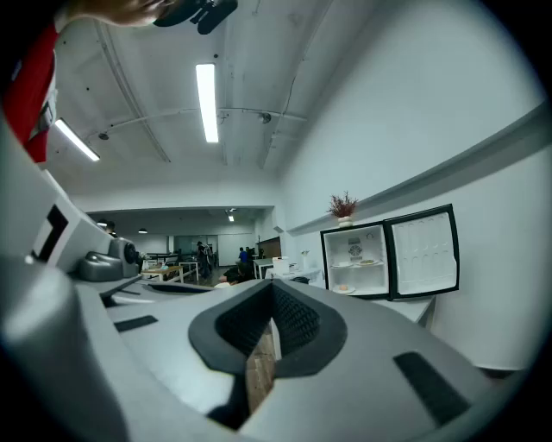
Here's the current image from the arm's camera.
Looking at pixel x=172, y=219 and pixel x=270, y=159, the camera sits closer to pixel x=270, y=159.
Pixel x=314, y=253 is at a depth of 2.12 m.
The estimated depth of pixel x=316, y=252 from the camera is 2.08 m.
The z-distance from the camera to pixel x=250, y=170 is 3.27 m.
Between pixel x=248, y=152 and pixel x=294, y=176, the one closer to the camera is pixel x=294, y=176.
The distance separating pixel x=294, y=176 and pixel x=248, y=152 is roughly 1.31 m.
